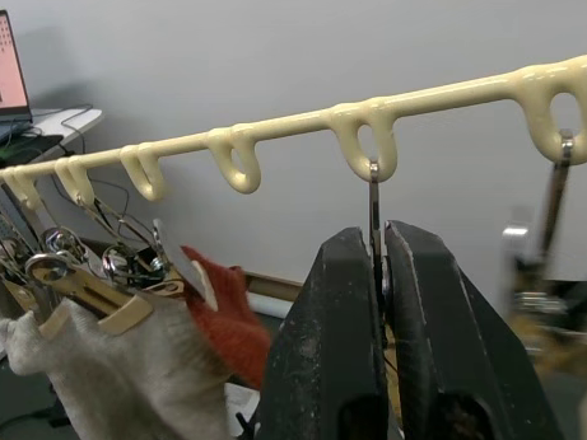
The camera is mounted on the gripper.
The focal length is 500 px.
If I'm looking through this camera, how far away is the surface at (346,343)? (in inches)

2.6 in.

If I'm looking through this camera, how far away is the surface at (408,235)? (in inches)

3.5 in.

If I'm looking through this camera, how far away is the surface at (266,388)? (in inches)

2.6 in.

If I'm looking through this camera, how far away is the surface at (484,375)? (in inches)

2.5 in.

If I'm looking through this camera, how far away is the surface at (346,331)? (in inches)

2.7 in.

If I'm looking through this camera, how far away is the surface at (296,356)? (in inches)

2.7 in.

